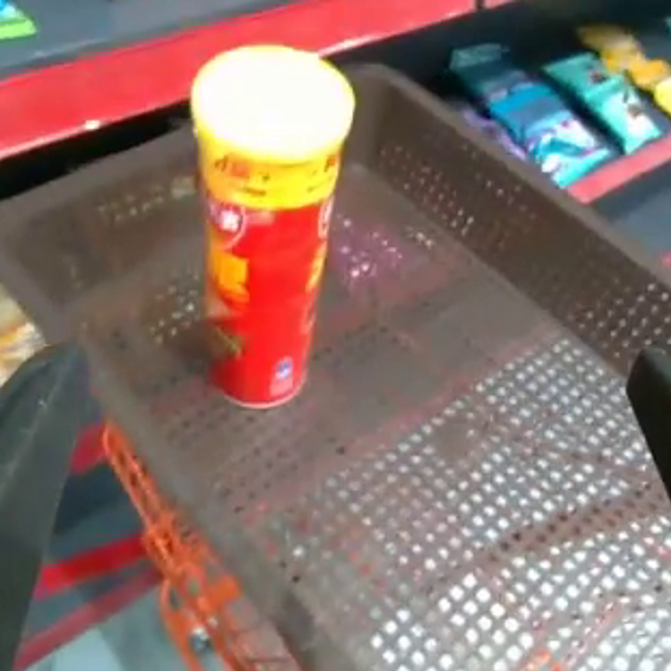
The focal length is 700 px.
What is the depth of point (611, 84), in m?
1.080
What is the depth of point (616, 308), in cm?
48.1
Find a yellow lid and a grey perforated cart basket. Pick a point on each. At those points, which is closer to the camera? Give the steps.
Yellow lid: at (272, 100), depth ≈ 29.8 cm
Grey perforated cart basket: at (555, 495), depth ≈ 44.6 cm
Compare the depths: 29.8 < 44.6
Answer: yellow lid
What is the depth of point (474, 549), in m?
0.423
